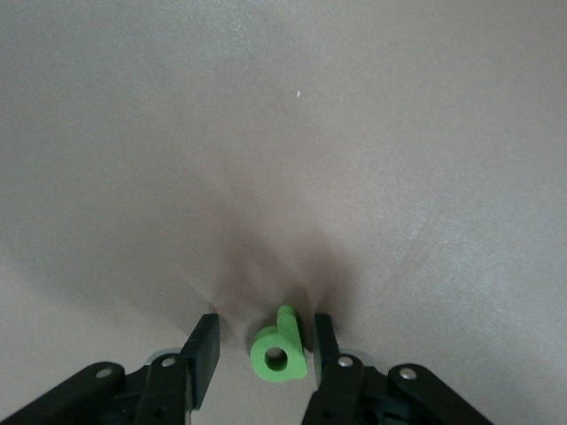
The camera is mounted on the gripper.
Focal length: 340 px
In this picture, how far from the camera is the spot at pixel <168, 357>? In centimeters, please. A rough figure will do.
Approx. 12 cm

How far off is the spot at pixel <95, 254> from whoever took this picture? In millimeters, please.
Approx. 151 mm

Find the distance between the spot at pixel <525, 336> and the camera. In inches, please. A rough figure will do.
Approx. 6 in

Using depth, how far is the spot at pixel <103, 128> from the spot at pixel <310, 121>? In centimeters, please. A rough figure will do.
Approx. 8 cm

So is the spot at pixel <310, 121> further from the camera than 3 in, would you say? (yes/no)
Yes

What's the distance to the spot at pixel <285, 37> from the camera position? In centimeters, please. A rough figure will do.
Approx. 13 cm

